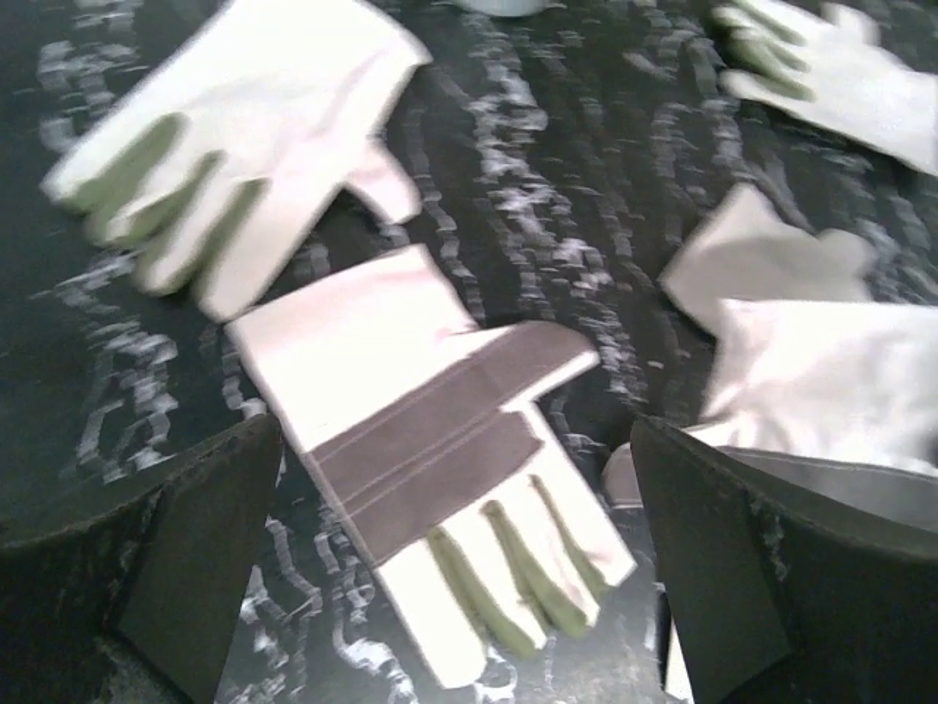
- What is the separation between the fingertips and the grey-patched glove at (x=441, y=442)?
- Approx. 199mm.
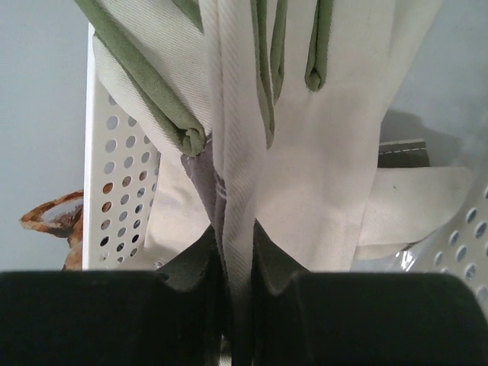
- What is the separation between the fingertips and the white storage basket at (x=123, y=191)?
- Approx. 99mm.
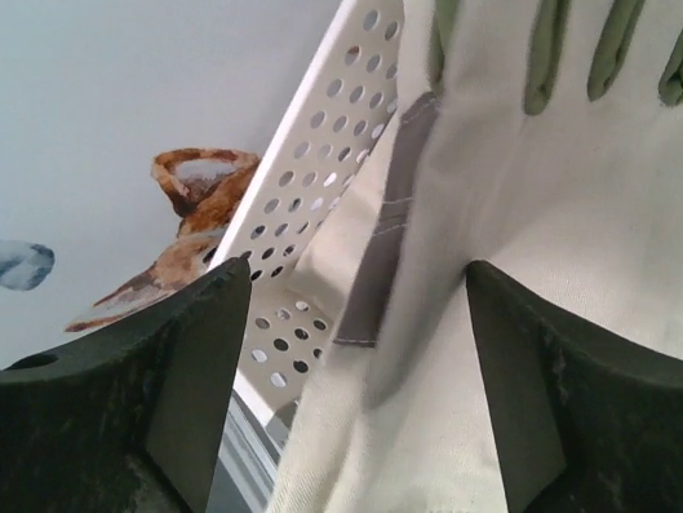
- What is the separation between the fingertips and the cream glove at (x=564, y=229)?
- Approx. 83mm.
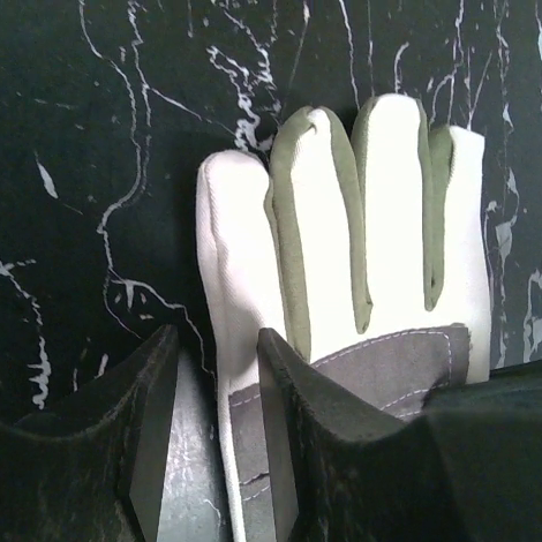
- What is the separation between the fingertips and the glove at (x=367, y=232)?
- Approx. 73mm.
